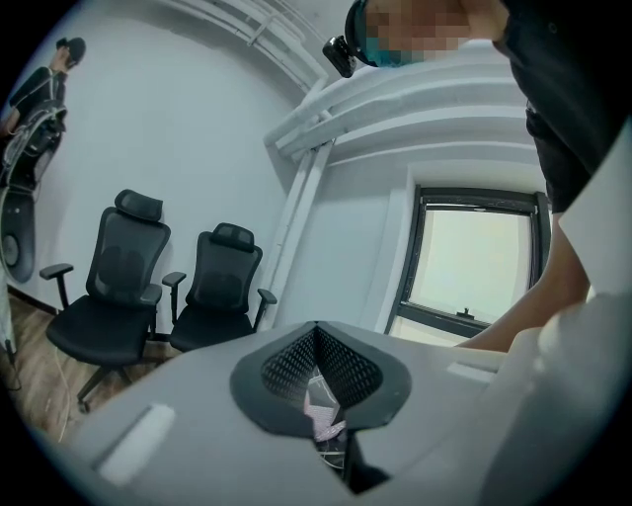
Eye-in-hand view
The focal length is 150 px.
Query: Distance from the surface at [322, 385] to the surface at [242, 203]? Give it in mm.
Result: 1323 millimeters or so.
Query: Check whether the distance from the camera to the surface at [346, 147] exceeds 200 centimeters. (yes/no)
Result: No
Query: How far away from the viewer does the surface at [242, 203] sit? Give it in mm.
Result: Around 1175 millimeters.
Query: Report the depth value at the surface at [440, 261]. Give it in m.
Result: Roughly 0.834 meters from the viewpoint.
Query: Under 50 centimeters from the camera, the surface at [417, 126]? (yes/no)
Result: No
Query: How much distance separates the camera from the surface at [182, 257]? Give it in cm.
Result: Depth: 88.7 centimeters.
